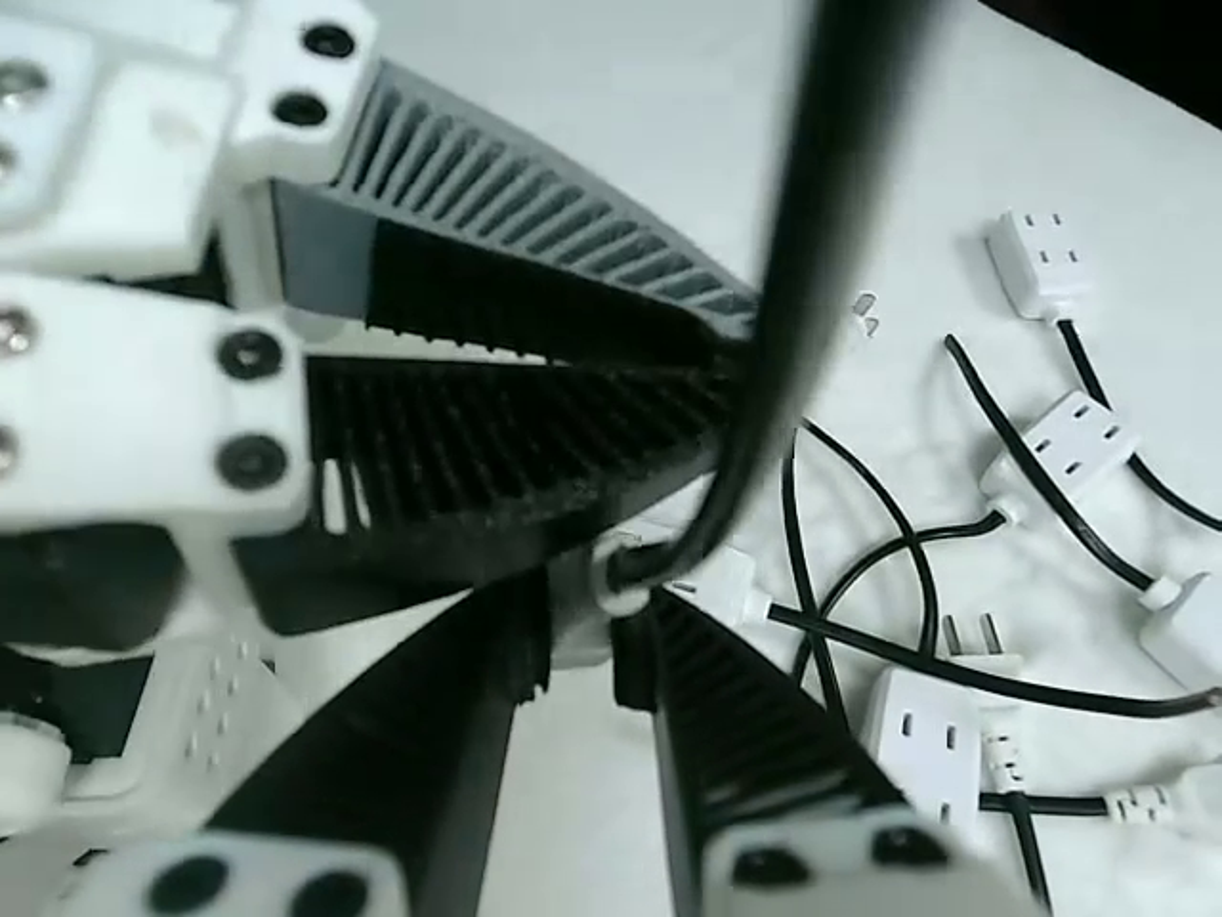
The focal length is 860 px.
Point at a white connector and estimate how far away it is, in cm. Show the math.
Location: (1037, 256)
Endpoints: (1019, 213), (1061, 318)
Size in the image = √((1061 - 1019)² + (318 - 213)²) = 113 px
True size ≈ 5.0 cm
Depth = focal length · true size / size in the image = 860 · 5.0 / 113 = 38.1 cm
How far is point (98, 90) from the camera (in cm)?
8.3
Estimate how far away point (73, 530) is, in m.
0.072
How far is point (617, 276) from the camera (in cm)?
9.6
